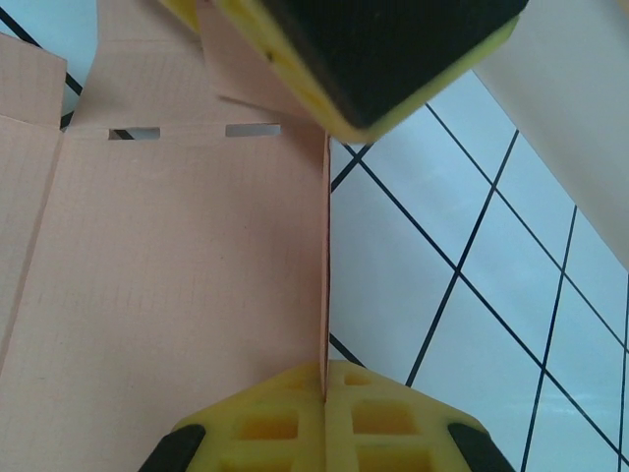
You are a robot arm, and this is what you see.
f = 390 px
- Give me the range from the camera to the spot at pixel (184,82).
- 0.173 m.
- Give me the difference in range between the spot at pixel (515,235) and the spot at pixel (268,197), the first being farther.
- 0.155 m.
- Estimate the camera's range to the spot at pixel (183,110).
- 0.168 m.
- Estimate how far the upright panel located at (198,296) lies from the spot at pixel (268,197) in the physical scene.
- 0.047 m.
- camera to the upright panel located at (198,296) distance pls
- 0.145 m.
